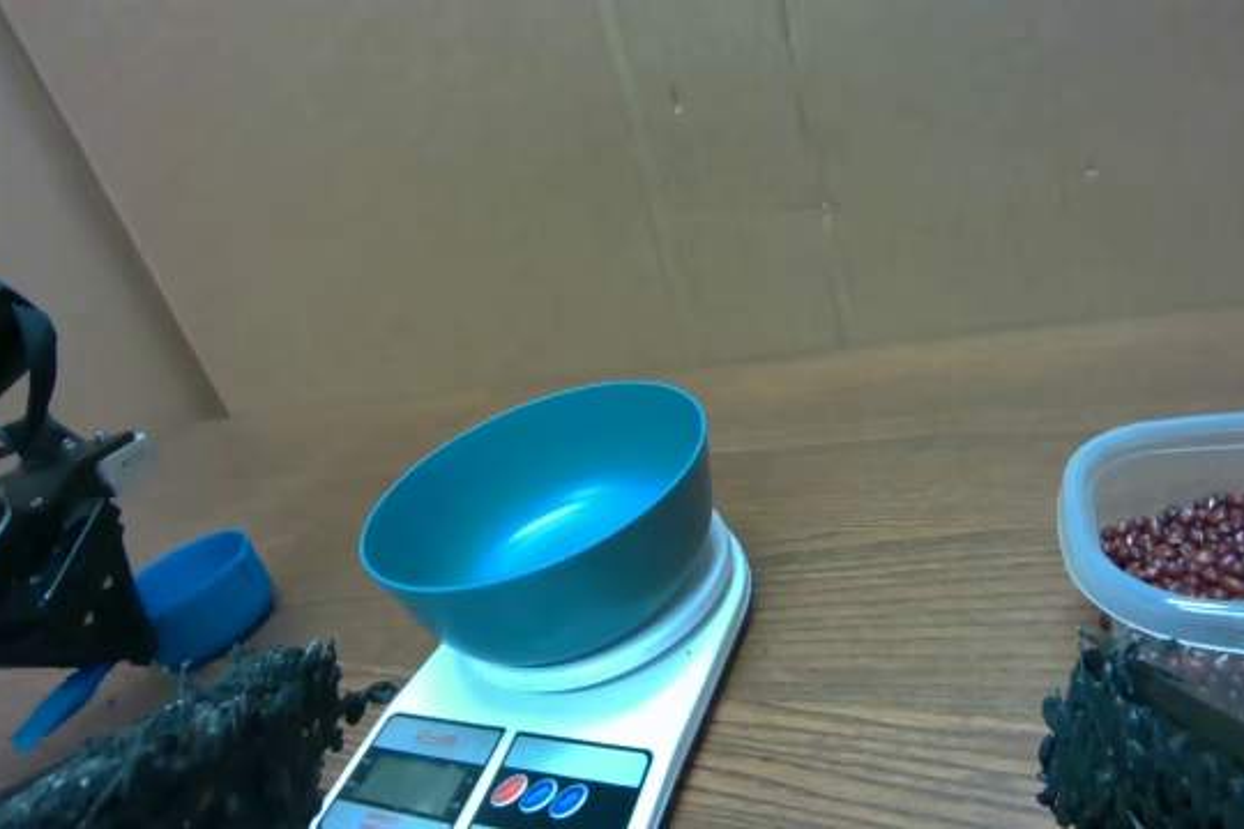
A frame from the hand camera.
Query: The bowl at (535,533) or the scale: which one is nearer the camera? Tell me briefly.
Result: The scale, it seems.
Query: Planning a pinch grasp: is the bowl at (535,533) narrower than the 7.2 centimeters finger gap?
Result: no
